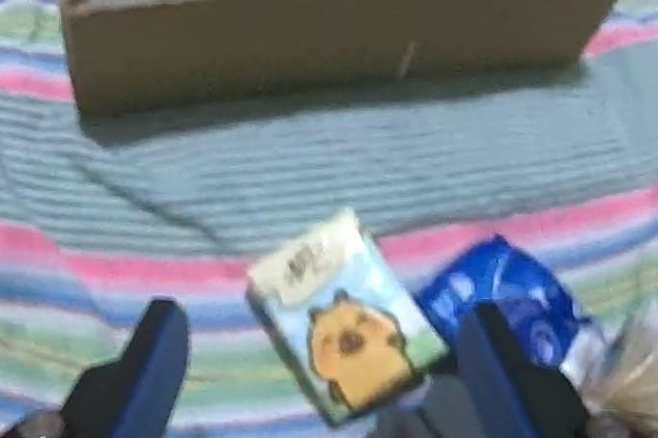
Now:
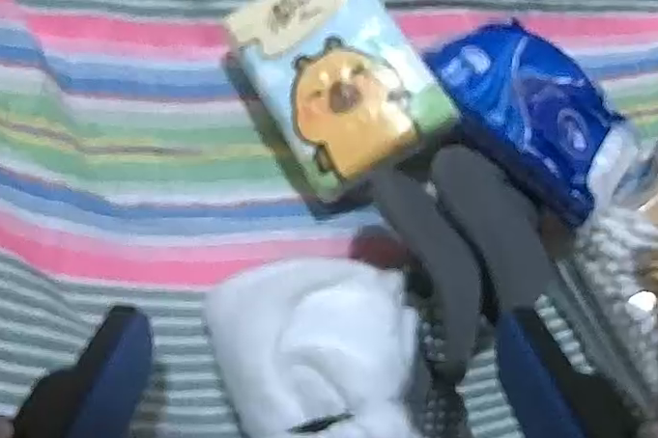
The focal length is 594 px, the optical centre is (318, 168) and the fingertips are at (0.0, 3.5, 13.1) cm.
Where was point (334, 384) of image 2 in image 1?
out of view
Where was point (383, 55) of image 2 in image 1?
[382, 305]
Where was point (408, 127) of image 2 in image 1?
[403, 366]
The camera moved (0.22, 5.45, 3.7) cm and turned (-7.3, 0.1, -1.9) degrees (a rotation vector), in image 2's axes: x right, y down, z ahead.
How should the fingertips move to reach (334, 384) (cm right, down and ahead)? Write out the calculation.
In image 1: out of view, so can't triangulate
Depth ≈ 12.2 cm
Right of the camera ≈ 0.3 cm
Down from the camera ≈ 4.7 cm
From the fingertips = (right, down, depth) - fingertips = (0.3, 4.7, 12.2) - (0.0, 3.5, 13.1) = (0.3, 1.2, -0.9) cm
Between the fingers? yes
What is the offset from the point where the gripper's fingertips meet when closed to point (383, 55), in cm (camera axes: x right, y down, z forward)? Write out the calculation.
In image 1: (382, 305)
Lens distortion: small
Corrected for the turn = (382, 305) rotated by (7.3, -0.1, 1.9) degrees = (376, 229)
Disparity in y = 229 - 55 = 174 px
Pixels from centre = 229 - 168 = 61 px
Depth = (focal length × move down - pixels from centre × move ahead) / disparity = (594 × 5.45 - 61 × 3.7) / 174 = (3237.3 - 225.7) / 174 = 3011.6 / 174 = 17.3 cm
Right of the camera = (x - centre x) × depth / focal length = (383 - 318) × 17.3 / 594 = 1.9 cm
Down from the camera = (y - centre y) × depth / focal length = (55 - 168) × 17.3 / 594 = -3.3 cm
From the fingertips = (right, down, depth) - fingertips = (1.9, -3.3, 17.3) - (0.0, 3.5, 13.1) = (1.9, -6.8, 4.2) cm
Between the fingers? no
